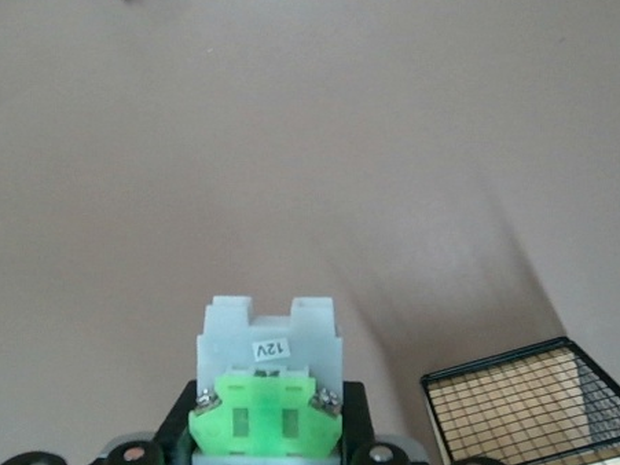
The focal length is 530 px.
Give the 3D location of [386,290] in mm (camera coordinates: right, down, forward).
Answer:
(77, 58, 533)

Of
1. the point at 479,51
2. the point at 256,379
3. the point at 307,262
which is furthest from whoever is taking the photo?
the point at 307,262

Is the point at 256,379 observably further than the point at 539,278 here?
No

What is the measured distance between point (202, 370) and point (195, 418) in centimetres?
1.2

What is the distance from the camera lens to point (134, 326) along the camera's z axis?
0.546 metres

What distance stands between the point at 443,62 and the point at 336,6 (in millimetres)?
108

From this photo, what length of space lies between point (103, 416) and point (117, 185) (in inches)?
10.08

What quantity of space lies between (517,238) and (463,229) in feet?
0.177

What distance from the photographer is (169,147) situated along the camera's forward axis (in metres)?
0.497

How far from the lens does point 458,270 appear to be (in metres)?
0.528

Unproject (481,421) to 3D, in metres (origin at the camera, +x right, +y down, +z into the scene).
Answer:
(0.153, 0.169, 0.475)

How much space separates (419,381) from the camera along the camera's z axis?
0.560 meters

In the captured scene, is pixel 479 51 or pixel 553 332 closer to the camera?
pixel 479 51

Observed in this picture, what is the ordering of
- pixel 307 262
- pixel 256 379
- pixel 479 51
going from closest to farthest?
pixel 256 379, pixel 479 51, pixel 307 262

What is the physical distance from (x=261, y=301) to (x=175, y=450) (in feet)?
1.359

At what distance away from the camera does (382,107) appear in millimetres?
487

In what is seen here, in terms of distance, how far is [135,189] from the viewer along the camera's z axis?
1.667ft

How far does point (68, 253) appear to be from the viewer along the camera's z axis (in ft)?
1.724

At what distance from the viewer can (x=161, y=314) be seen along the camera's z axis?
0.542 m

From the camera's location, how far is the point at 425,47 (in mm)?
473

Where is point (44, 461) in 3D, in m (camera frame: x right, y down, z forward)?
(-0.056, 0.048, 0.111)

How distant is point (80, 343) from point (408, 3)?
0.462 meters

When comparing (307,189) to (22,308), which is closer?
(307,189)
